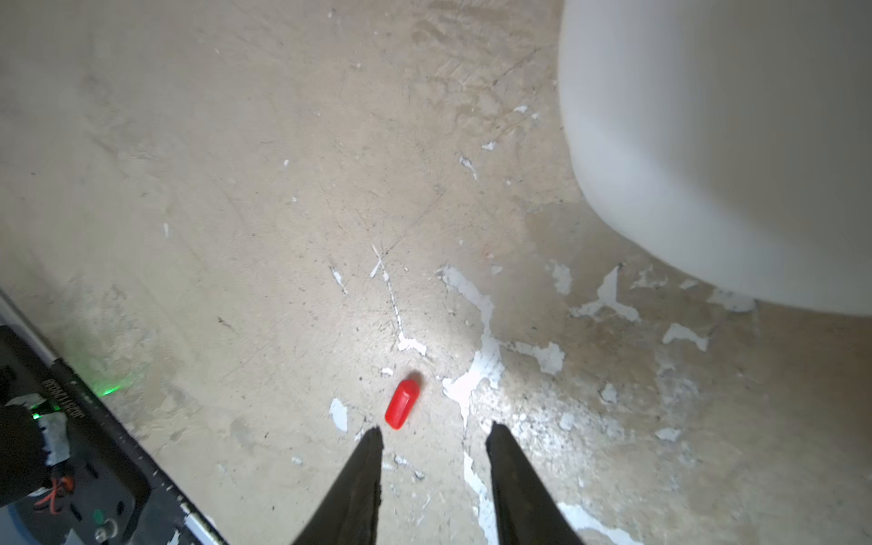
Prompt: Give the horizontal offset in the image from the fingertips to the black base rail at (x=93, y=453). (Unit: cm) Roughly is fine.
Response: About 25 cm left.

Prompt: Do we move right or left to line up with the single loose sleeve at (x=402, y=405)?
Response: I'm going with left.

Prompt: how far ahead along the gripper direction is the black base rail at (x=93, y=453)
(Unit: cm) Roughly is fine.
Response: The black base rail at (x=93, y=453) is 8 cm ahead.

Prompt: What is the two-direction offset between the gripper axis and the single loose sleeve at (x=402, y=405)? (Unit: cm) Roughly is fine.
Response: The alignment correction needed for the single loose sleeve at (x=402, y=405) in the end effector's frame is 2 cm left and 4 cm down.

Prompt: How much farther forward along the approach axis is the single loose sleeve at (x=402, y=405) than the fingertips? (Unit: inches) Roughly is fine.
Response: Approx. 2 in.

